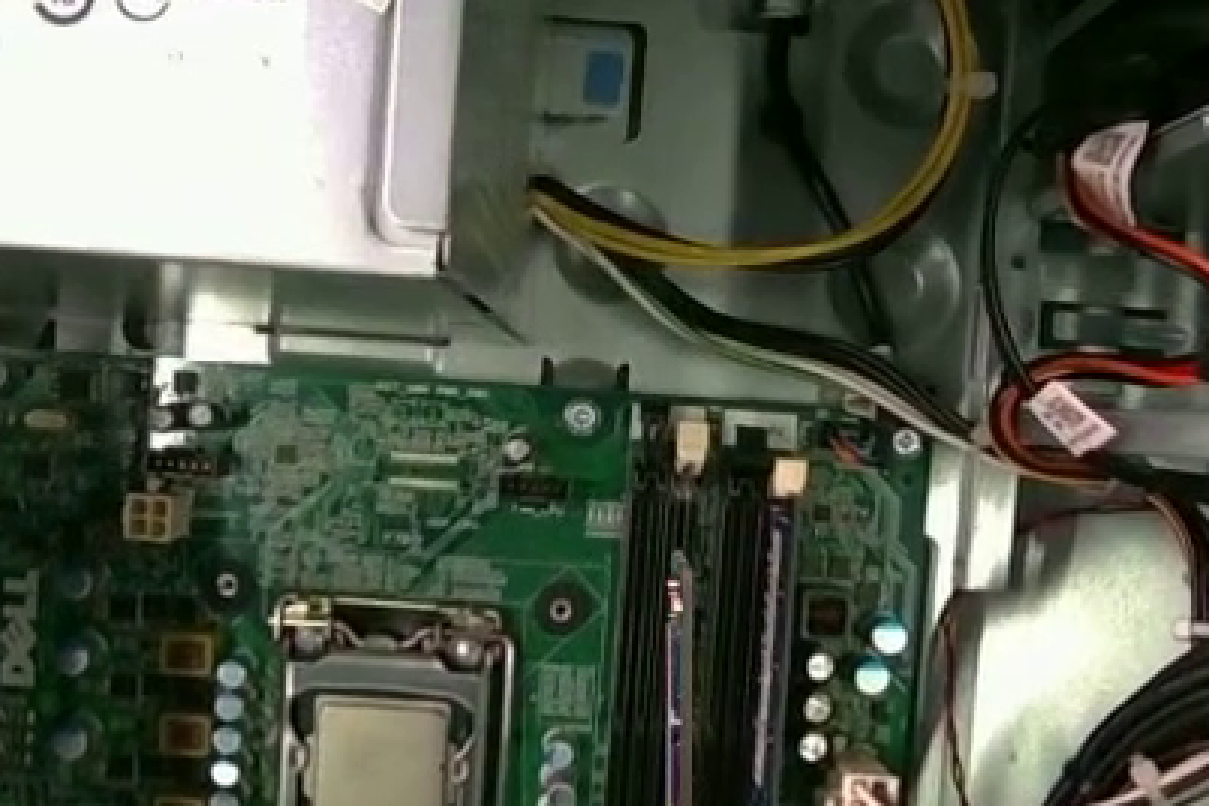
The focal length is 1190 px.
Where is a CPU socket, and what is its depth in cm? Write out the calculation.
Pixel: (392, 684)
Edges: (285, 752), (492, 754)
Apparent size = √((492 − 285)² + (754 − 752)²) = 207 px
Actual size ≈ 4.6 cm
Distance from the camera = focal length × actual size / apparent size = 1190 × 4.6 / 207 = 26.4 cm
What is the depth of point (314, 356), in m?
0.268
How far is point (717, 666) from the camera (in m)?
0.265
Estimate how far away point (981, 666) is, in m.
0.287
